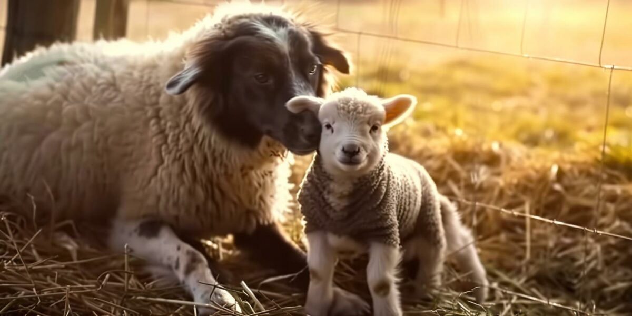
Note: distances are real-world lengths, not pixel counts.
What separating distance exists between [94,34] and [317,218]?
2915mm

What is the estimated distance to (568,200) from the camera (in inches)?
188

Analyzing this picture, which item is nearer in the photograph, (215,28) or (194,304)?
(194,304)

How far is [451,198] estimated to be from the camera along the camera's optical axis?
4621 millimetres

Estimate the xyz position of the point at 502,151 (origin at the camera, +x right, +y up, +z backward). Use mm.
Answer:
(1202, 42, -5301)

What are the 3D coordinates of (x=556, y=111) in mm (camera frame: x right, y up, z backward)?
(2019, 386, -6879)

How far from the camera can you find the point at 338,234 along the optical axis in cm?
314

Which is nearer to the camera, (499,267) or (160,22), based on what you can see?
(499,267)

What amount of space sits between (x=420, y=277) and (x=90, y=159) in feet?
5.55

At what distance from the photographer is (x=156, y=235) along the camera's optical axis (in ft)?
12.4

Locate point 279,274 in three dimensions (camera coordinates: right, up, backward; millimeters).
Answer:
(-171, -551, -3895)

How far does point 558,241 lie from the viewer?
4.58m

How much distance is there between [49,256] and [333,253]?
1.36m

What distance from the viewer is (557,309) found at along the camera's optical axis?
3.86 meters

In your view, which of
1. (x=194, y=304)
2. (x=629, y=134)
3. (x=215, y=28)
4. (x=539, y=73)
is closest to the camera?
(x=194, y=304)

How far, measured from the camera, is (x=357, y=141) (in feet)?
9.39

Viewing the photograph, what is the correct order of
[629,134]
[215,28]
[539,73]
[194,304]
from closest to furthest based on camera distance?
[194,304], [215,28], [629,134], [539,73]

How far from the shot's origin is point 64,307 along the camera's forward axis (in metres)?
3.08

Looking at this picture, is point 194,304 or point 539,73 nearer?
point 194,304

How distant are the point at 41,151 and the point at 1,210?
339 millimetres

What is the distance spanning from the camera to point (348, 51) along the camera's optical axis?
4289 mm

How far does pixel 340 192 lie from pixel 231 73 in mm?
932

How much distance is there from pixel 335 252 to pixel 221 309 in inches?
19.6
